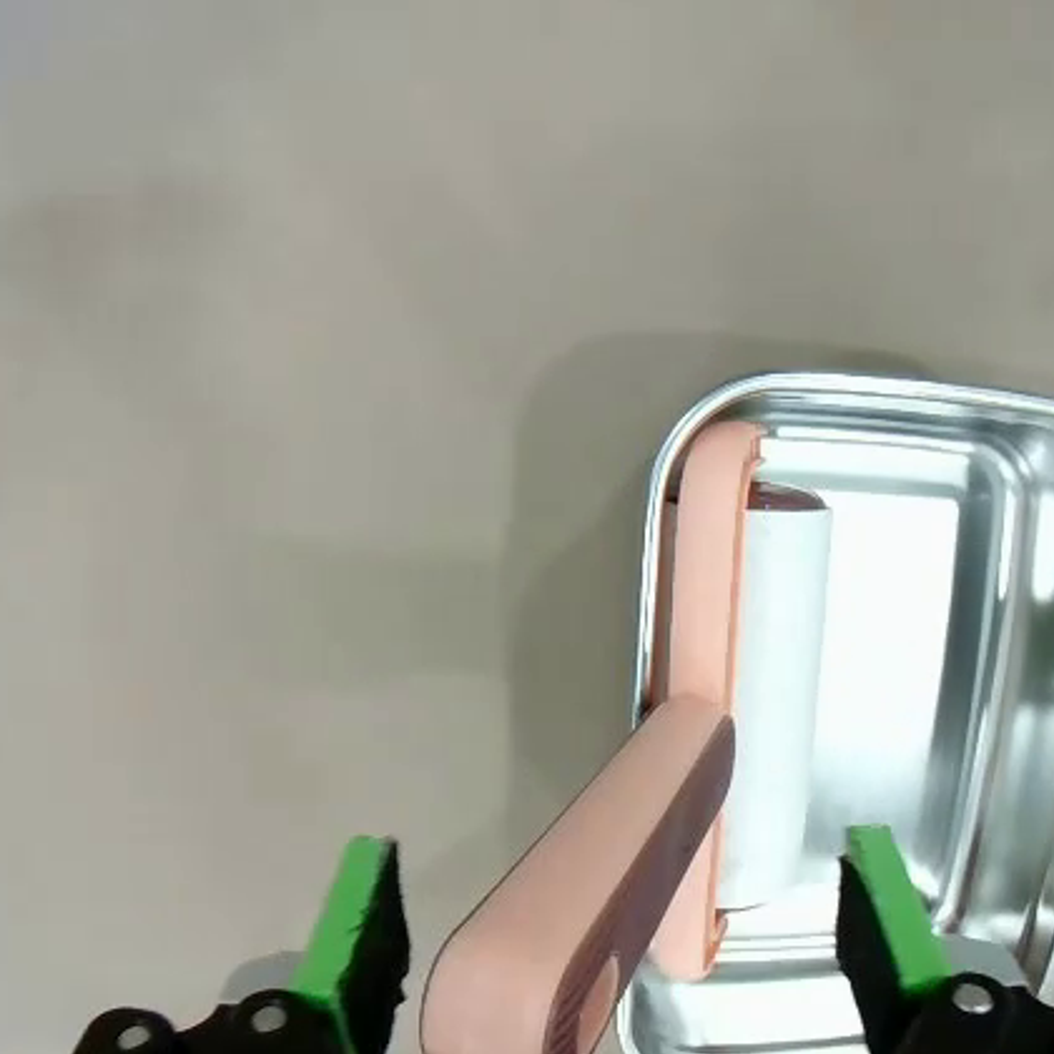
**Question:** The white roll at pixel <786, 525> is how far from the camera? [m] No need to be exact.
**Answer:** 0.19 m

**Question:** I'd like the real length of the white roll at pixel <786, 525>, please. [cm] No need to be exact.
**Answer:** 10 cm

